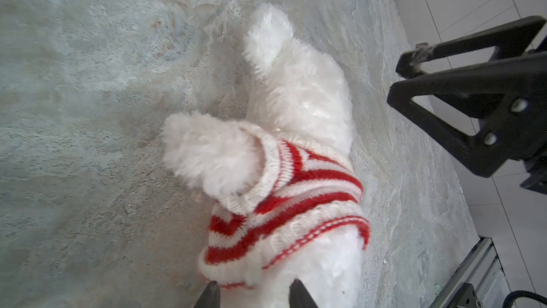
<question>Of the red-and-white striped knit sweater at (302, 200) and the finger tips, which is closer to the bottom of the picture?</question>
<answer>the finger tips</answer>
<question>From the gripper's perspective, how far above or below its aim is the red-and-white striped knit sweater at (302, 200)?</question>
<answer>18mm up</answer>
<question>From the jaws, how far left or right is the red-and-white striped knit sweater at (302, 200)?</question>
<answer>30mm right</answer>
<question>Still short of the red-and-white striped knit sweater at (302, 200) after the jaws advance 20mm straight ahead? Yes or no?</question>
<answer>yes</answer>
